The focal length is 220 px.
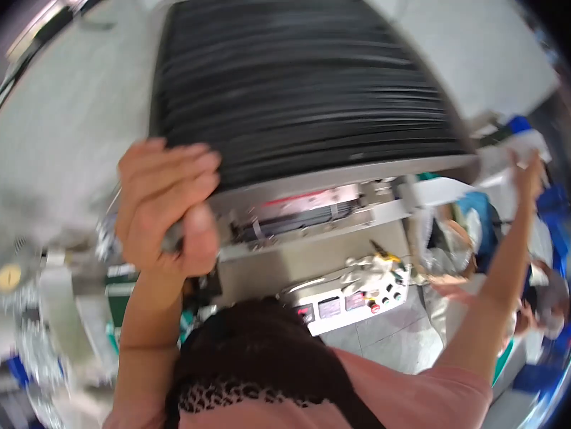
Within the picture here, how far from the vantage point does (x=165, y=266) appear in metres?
0.12

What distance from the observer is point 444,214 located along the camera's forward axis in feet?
2.53

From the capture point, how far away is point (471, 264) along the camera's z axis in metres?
0.69

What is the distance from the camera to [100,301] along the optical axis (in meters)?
0.66

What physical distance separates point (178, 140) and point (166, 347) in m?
0.24

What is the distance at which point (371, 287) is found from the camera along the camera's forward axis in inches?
22.98

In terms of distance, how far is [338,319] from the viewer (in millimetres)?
634

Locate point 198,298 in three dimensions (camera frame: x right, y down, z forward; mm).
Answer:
(-247, 237, 560)

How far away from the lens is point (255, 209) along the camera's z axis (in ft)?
1.41

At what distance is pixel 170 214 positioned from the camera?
10.1cm

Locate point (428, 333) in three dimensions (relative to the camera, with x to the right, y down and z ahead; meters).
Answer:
(0.945, 0.740, 1.039)

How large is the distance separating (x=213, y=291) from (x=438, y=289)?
1.18 meters

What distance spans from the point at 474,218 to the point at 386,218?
0.91 meters

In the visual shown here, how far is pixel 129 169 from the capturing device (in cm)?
10.1

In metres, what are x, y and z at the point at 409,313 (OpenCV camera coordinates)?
(0.785, 0.593, 1.106)
